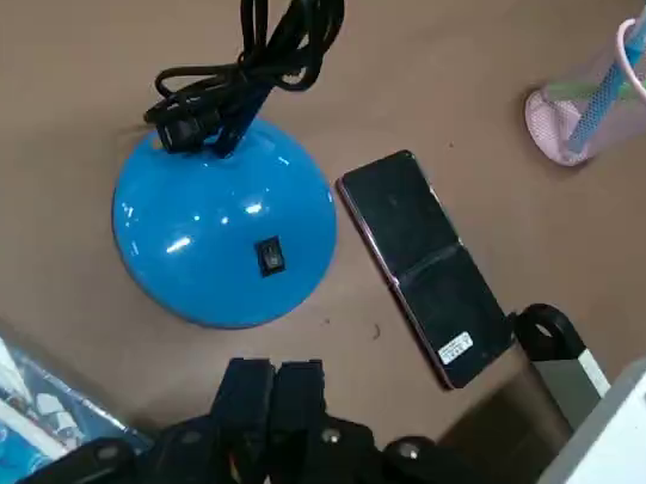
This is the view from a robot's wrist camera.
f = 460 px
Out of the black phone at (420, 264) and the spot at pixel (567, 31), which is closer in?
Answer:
The black phone at (420, 264).
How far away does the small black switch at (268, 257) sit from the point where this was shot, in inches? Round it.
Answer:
Around 10 in.
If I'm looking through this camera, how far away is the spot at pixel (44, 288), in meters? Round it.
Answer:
Around 0.24 m.
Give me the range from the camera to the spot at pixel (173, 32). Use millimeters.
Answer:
Around 310 mm.
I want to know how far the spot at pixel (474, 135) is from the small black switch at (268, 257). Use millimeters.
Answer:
Around 243 mm.
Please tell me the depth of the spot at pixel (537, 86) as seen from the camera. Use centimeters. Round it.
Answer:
Around 46 cm.
